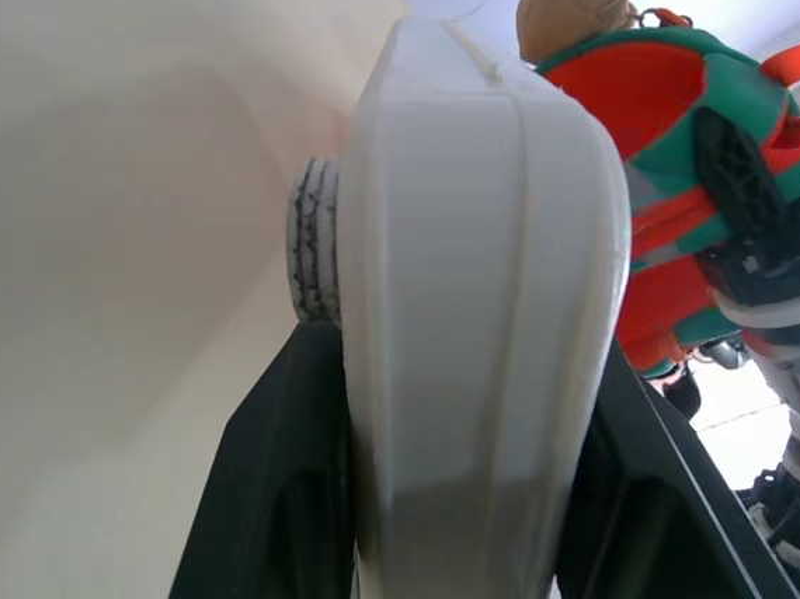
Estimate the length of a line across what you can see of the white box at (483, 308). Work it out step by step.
Real size: about 2.8 cm
Edges: (341, 308), (618, 308)
Apparent size = 618 - 341 = 277 px
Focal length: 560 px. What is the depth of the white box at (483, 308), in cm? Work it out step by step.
Distance from the camera = focal length * real size / apparent size = 560 * 2.8 / 277 = 5.7 cm
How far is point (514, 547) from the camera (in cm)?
6.2
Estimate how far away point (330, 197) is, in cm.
6.7
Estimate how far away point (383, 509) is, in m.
0.060
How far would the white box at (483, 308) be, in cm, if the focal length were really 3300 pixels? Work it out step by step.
Distance from the camera = focal length * real size / apparent size = 3300 * 2.8 / 277 = 33.4 cm
